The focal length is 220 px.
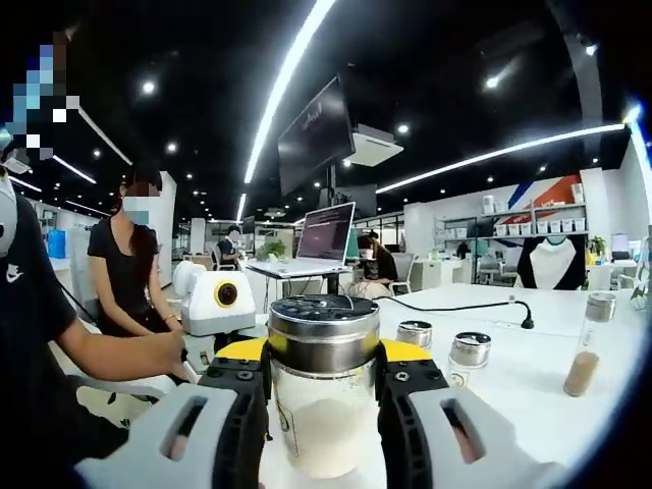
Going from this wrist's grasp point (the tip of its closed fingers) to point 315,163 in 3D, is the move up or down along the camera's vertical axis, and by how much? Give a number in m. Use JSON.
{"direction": "up", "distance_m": 0.372}

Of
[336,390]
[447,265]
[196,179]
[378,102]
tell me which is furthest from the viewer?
[196,179]

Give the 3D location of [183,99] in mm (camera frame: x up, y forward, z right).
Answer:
(2047, 2025, -1978)

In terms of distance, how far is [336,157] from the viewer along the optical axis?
0.690 metres

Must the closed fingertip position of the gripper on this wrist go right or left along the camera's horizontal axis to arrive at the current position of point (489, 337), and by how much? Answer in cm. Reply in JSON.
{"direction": "right", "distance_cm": 15.6}

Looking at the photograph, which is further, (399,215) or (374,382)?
(399,215)

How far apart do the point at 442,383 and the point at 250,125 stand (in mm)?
3747

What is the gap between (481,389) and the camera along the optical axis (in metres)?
0.168

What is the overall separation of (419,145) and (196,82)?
3791 millimetres

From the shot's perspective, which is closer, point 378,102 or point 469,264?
point 378,102

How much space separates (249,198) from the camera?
571.1 centimetres

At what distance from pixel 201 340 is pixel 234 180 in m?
5.631

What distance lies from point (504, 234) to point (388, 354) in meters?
5.251

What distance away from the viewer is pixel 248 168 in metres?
3.926

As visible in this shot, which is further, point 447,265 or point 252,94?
point 447,265

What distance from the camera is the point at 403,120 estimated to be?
9.192 feet

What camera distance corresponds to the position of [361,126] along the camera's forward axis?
8.770 ft

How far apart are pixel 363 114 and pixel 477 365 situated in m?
3.394

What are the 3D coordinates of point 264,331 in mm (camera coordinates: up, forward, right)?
(-93, 209, -63)

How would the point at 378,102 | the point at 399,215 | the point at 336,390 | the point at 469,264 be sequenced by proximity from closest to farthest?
the point at 336,390, the point at 378,102, the point at 469,264, the point at 399,215

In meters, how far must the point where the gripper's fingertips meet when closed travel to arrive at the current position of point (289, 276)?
0.504

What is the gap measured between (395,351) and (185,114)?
3.772 metres

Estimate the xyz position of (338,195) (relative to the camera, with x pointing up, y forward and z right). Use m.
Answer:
(0.462, 1.983, 0.137)

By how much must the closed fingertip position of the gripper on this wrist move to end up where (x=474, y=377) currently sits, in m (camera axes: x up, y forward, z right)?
(-0.074, 0.012, 0.134)

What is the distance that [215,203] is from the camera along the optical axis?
5.655 meters

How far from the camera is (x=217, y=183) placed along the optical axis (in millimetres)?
5179

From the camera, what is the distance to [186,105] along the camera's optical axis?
7.142 ft
